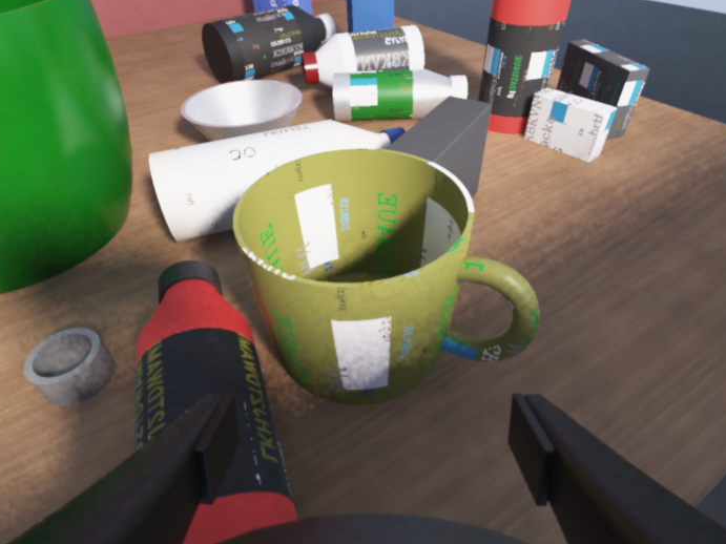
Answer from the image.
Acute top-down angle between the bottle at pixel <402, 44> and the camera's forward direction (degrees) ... 77
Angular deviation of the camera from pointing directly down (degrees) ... 47
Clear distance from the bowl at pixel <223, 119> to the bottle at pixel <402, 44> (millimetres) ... 49
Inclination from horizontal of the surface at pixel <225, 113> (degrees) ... 59
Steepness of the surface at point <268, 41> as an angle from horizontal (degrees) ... 71
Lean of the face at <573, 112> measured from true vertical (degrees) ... 0
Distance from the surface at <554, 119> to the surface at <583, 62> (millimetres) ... 78
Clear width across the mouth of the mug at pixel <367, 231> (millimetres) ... 92
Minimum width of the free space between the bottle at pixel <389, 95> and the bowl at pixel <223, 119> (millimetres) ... 29
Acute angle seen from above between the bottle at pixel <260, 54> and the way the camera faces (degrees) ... 50
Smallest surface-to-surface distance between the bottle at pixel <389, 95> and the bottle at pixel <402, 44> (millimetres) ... 20
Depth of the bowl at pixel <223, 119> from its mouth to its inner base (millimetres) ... 33
